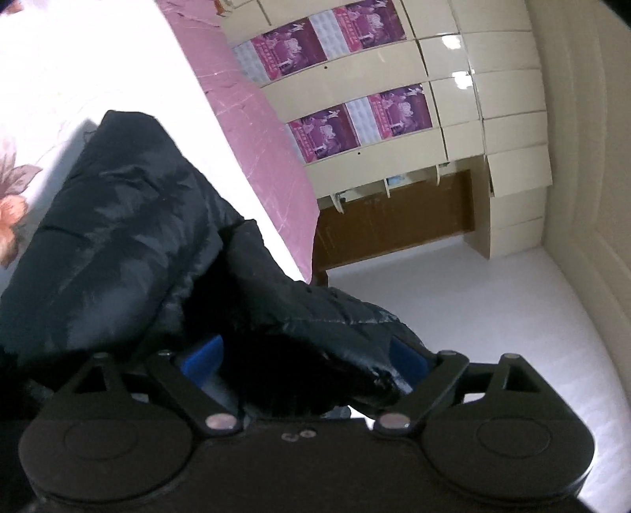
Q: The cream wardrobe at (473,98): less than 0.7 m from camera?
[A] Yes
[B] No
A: B
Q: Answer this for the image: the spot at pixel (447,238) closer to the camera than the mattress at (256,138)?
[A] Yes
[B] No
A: B
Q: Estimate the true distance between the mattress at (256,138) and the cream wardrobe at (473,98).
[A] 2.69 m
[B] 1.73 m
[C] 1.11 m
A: B
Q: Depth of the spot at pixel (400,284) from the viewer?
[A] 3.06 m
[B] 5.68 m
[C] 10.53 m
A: A
